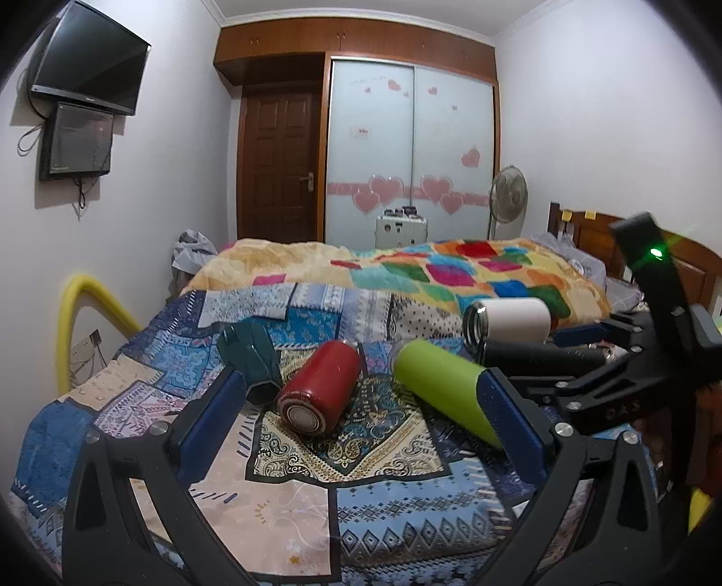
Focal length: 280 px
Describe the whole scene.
Several cups or bottles in red, lime green, dark teal, white and black lie on a patchwork-covered surface, with dark gripper parts in the foreground. Behind it is a bed with a colourful blanket. At the back are a brown door and a wardrobe with pink hearts, and a screen is mounted on the left wall.
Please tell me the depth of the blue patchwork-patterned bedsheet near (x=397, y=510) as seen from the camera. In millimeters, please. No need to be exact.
159 mm.
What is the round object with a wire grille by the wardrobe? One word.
Fan
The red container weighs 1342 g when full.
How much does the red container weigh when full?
1342 g
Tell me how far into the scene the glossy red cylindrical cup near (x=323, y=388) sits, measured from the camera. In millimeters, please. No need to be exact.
241 mm.
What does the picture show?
A bedroom where a gripper is held over a patchwork cover with several colourful drinks containers lying on it.
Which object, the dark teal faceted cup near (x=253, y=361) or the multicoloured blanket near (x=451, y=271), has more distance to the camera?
The multicoloured blanket.
